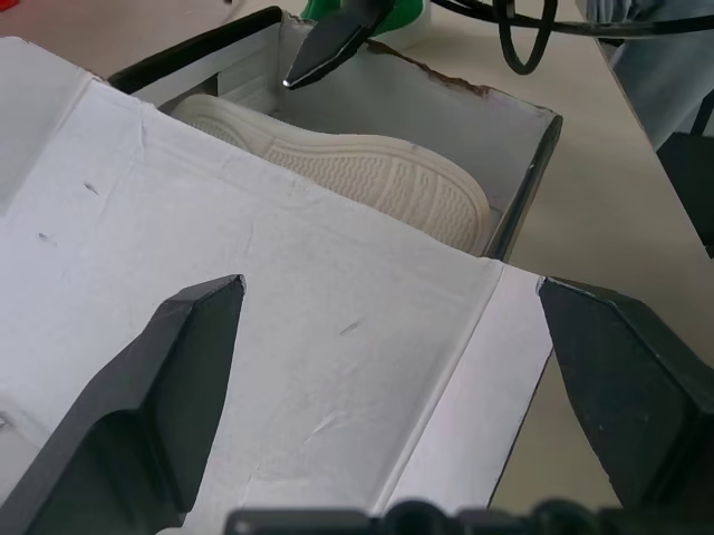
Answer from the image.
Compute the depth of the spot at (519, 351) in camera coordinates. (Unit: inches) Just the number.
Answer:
4.8
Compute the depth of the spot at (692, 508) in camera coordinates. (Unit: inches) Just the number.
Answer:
2.4
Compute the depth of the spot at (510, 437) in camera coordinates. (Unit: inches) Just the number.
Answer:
4.5
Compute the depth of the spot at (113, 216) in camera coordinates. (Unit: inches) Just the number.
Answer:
6.0
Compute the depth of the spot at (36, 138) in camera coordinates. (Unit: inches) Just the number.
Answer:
6.3
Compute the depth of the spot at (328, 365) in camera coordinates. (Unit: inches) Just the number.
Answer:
5.1
